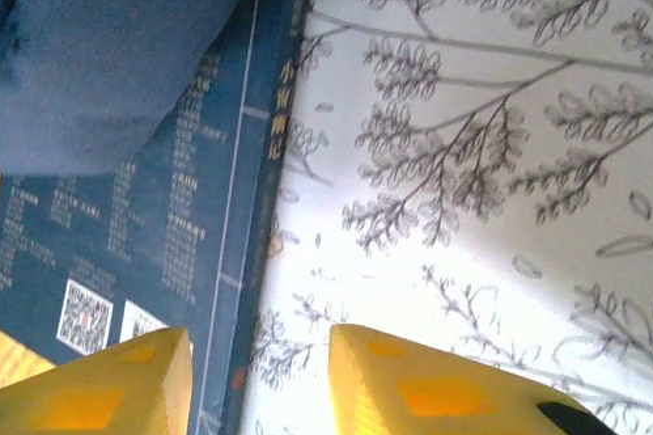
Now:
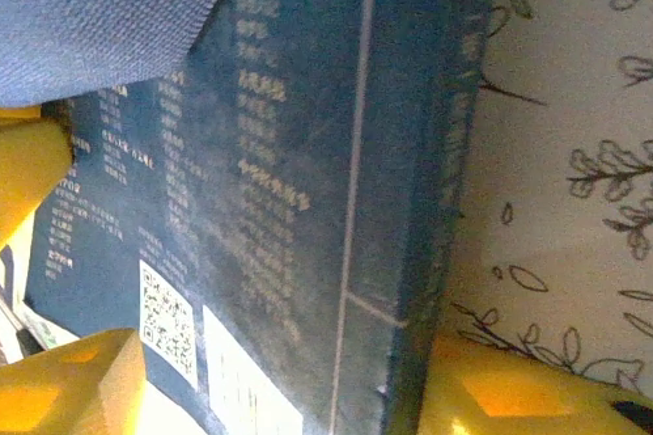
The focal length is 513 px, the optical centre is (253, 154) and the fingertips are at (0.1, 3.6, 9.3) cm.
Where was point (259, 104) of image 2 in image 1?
[183, 188]
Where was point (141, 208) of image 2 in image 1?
[79, 242]
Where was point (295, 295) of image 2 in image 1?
[195, 279]
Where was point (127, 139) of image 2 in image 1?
[78, 197]
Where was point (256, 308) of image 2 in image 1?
[170, 291]
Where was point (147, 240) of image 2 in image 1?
[79, 264]
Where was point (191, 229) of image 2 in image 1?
[126, 253]
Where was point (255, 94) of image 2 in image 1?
[181, 184]
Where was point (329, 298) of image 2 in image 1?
[212, 278]
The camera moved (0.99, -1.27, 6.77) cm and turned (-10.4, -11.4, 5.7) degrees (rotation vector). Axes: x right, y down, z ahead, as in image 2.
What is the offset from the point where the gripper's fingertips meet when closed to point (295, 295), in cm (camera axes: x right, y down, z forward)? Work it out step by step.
Match in image 1: (195, 279)
Lens distortion: small
Corrected for the turn = (195, 279) rotated by (10.4, 11.4, -5.7) degrees = (306, 183)
Shift in y = 183 − 295 = -112 px
Pixels from centre = 183 − 154 = 29 px
Depth = (focal length × move down − pixels from centre × move ahead) / shift = (513 × (-1.27) − 29 × 6.77) / (-112) = (-651.51 − 196.33) / (-112) = -847.84 / (-112) = 7.6 cm
Right of the camera = (x − centre x) × depth / focal length = (295 − 253) × 7.6 / 513 = 0.6 cm
Down from the camera = (y − centre y) × depth / focal length = (295 − 154) × 7.6 / 513 = 2.1 cm
From the fingertips = (right, down, depth) − fingertips = (0.6, 2.1, 7.6) − (0.1, 3.6, 9.3) = (0.5, -1.5, -1.7) cm
Is that point where the fingertips would close? no
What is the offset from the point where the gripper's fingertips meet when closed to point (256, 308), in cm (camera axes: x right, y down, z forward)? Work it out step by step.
Match in image 1: (170, 291)
Lens distortion: small
Corrected for the turn = (170, 291) rotated by (10.4, 11.4, -5.7) degrees = (283, 196)
Shift in y = 196 − 308 = -112 px
Pixels from centre = 196 − 154 = 42 px
Depth = (focal length × move down − pixels from centre × move ahead) / shift = (513 × (-1.27) − 42 × 6.77) / (-112) = (-651.51 − 284.34) / (-112) = -935.85 / (-112) = 8.4 cm
Right of the camera = (x − centre x) × depth / focal length = (256 − 253) × 8.4 / 513 = 0.0 cm
Down from the camera = (y − centre y) × depth / focal length = (308 − 154) × 8.4 / 513 = 2.5 cm
From the fingertips = (right, down, depth) − fingertips = (0.0, 2.5, 8.4) − (0.1, 3.6, 9.3) = (-0.1, -1.1, -0.9) cm
Is that point where the fingertips would close? maybe
